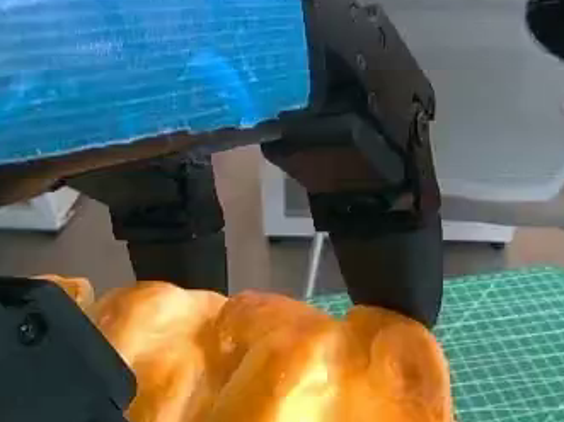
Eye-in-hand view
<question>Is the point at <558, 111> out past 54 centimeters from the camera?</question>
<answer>yep</answer>
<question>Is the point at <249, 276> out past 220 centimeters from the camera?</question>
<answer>nope</answer>
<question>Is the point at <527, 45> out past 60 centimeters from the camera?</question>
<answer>yep</answer>
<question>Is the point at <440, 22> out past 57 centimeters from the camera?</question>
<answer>yep</answer>
